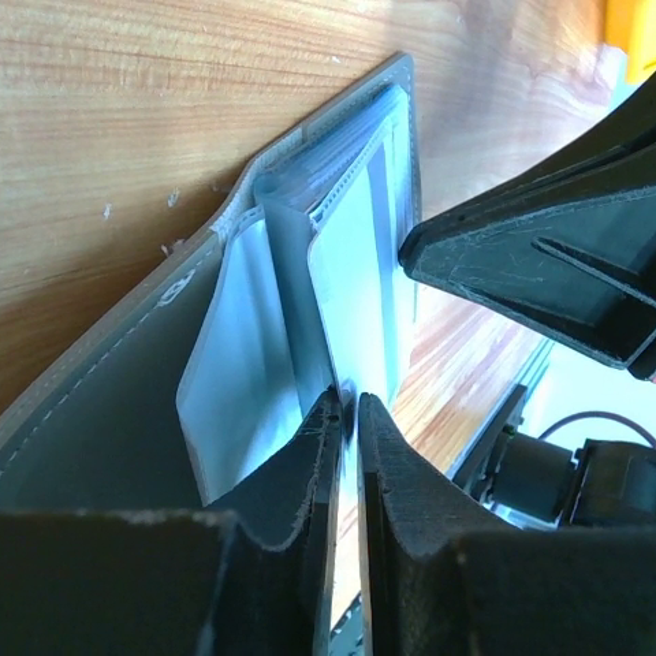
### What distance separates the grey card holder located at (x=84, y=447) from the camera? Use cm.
About 9.5 centimetres

